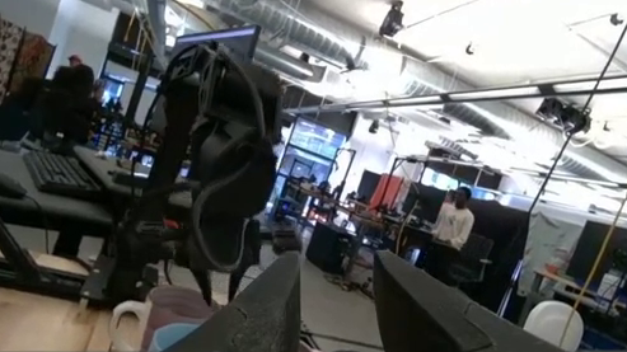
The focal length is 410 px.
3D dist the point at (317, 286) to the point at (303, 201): 1.40 m
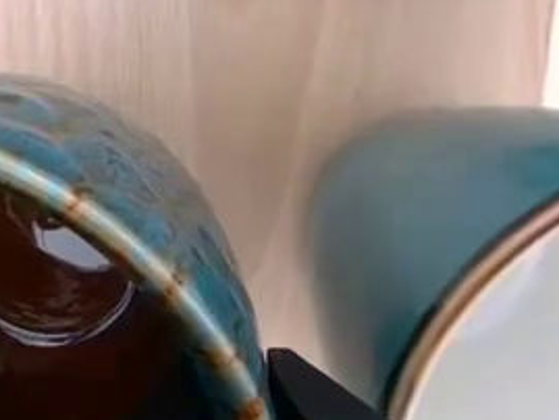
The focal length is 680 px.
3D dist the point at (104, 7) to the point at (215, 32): 0.03 m
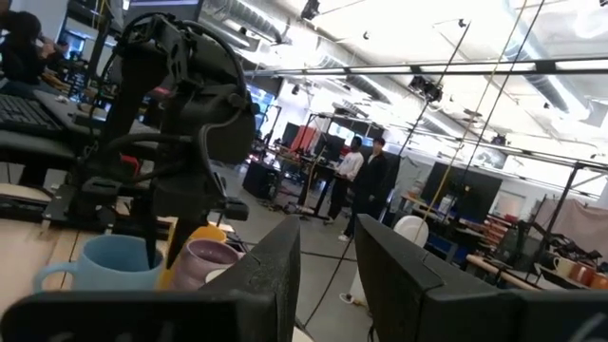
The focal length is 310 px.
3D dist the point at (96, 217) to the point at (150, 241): 0.41 m
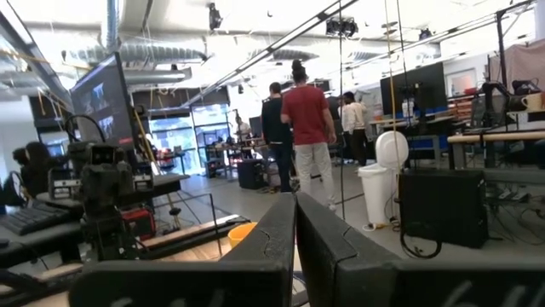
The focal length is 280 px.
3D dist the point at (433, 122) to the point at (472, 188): 0.82 m
